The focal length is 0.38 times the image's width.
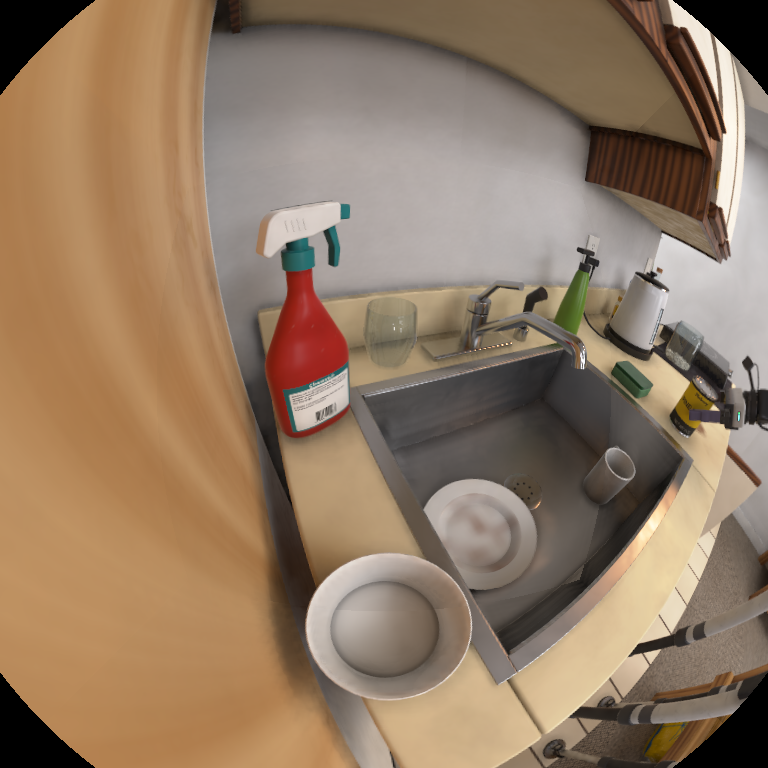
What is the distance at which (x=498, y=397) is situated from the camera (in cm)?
58.5

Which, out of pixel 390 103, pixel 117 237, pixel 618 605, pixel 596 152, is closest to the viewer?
pixel 117 237

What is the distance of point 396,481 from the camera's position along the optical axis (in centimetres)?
31.5

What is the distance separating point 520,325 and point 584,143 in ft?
1.896

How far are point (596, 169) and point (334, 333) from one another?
76.2 cm

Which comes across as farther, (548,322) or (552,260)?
(552,260)

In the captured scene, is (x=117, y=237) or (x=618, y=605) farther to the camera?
(x=618, y=605)

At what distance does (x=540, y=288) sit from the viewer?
50.8 cm

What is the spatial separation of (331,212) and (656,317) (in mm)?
842

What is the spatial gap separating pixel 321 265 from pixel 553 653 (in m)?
0.585

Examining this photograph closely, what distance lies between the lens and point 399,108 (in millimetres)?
301

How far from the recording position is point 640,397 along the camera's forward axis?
1.495 feet

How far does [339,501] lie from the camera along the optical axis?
29.4cm

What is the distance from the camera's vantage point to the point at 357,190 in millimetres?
374

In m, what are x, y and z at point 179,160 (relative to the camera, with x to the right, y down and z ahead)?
(-0.154, -0.169, 0.132)

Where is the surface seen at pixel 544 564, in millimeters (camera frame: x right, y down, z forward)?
(262, 295, 358)

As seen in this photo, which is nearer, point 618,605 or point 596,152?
point 618,605

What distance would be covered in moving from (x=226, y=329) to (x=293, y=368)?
124mm

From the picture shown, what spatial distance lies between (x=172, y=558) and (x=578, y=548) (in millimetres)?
562

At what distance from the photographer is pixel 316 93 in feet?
0.824

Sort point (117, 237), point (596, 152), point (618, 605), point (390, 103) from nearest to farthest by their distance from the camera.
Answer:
point (117, 237), point (618, 605), point (390, 103), point (596, 152)

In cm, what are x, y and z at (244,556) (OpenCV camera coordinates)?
(-10.1, 12.5, 16.7)

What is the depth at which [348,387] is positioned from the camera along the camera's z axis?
1.225ft
